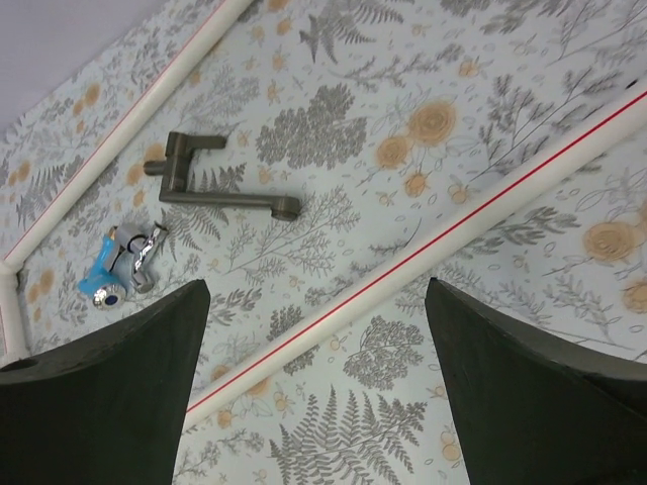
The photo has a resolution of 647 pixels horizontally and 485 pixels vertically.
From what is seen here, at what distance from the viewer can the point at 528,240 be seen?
0.285 meters

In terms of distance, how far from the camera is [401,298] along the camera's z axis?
32.5 cm

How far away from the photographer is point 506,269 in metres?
0.289

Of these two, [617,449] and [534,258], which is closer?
[617,449]

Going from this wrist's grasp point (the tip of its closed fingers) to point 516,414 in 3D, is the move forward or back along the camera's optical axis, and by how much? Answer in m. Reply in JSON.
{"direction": "back", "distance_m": 0.065}

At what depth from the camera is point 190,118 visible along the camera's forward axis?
494mm

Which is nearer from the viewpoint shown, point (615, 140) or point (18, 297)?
point (615, 140)

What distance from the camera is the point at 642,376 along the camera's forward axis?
0.220 feet

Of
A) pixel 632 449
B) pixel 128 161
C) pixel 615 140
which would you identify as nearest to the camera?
pixel 632 449

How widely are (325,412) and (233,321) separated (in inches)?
5.25

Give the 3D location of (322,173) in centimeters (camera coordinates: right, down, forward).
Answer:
(0.1, -6.8, 38.3)

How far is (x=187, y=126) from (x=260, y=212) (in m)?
0.175

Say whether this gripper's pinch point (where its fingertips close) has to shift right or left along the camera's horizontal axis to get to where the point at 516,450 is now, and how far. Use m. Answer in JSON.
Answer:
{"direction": "right", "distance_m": 0.044}

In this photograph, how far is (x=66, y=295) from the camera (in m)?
0.574

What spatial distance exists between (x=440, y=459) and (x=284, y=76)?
1.275ft

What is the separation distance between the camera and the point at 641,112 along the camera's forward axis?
245 millimetres

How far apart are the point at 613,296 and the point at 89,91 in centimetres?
73.3

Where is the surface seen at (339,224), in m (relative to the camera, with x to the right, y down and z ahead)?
(0.016, -0.018, 0.366)

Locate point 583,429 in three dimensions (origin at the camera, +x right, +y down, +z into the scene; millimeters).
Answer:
(42, 30, 63)

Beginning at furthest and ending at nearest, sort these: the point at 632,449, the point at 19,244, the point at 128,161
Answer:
the point at 19,244
the point at 128,161
the point at 632,449

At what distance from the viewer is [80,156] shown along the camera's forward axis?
2.017 ft

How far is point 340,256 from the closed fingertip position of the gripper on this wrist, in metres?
0.211

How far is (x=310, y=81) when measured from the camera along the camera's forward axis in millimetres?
408

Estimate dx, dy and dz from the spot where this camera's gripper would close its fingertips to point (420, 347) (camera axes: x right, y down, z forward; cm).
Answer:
(8.0, 6.4, 16.2)

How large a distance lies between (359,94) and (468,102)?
10.3 centimetres

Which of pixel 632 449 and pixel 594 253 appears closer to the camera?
pixel 632 449

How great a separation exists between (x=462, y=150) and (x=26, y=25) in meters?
0.649
